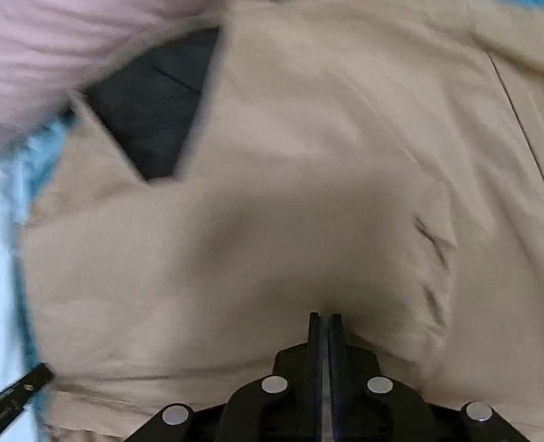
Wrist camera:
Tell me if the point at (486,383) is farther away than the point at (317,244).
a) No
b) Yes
a) No
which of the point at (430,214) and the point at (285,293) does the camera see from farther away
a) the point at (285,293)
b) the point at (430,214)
a) the point at (285,293)
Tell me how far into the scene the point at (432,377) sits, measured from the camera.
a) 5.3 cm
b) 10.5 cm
b) 10.5 cm
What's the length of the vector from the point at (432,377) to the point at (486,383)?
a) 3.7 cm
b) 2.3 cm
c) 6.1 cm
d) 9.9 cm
b) 2.3 cm
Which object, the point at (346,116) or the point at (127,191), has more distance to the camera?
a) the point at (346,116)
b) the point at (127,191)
b) the point at (127,191)
